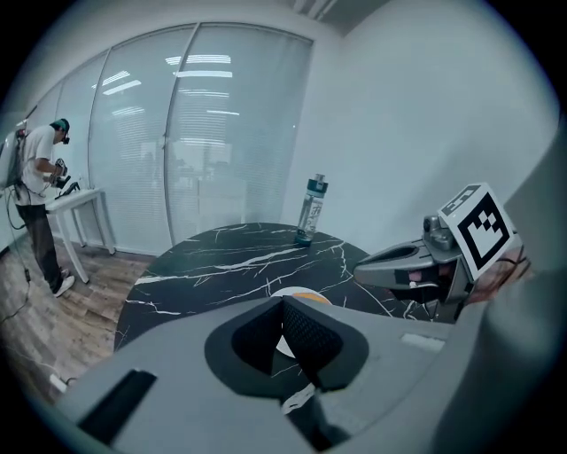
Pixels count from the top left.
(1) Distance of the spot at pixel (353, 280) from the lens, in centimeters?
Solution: About 35.6 centimetres.
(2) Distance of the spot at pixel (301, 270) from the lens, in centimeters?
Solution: About 37.1 centimetres.
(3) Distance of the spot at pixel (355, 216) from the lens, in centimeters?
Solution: About 70.8 centimetres.
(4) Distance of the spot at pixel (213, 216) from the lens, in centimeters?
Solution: About 92.3 centimetres.
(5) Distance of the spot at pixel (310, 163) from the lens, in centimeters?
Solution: About 102.0 centimetres.
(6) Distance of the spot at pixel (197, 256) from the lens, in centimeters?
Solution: About 33.5 centimetres.
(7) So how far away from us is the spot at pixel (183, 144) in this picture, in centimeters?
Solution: About 83.4 centimetres.
